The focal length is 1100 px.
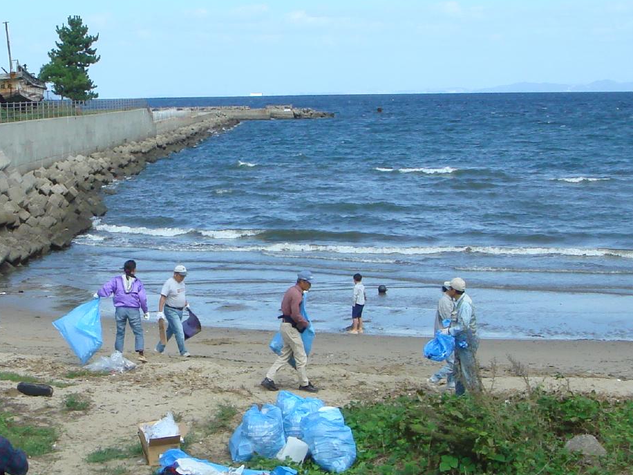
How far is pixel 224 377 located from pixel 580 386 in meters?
4.30

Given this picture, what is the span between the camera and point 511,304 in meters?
23.8

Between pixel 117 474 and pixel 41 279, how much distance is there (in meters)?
18.3

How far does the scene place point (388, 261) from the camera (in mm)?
30725

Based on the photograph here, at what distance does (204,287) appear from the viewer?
2569cm

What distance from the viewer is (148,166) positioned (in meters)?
62.9

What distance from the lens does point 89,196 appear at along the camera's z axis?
43177 millimetres

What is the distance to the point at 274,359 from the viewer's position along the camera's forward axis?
16698mm

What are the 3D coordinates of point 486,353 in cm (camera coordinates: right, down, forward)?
(270, 188, 1817)

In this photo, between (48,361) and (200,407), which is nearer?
(200,407)

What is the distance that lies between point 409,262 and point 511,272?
9.99ft

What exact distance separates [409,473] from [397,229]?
29.7 m

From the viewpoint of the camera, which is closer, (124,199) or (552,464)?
(552,464)

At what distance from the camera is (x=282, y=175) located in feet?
196

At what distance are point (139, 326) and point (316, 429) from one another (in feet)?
20.3

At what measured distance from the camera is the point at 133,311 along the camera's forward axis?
14888mm

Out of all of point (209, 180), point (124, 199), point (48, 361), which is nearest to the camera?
point (48, 361)

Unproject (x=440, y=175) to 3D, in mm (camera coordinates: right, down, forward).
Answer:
(6300, -3143, 58319)

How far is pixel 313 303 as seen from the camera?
23293 mm

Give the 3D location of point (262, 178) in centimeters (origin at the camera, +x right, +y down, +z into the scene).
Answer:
(-285, -304, 5761)

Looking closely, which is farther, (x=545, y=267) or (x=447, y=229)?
(x=447, y=229)

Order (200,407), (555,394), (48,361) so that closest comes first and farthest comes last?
(555,394) < (200,407) < (48,361)

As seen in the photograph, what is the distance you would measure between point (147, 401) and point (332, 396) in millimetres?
2128
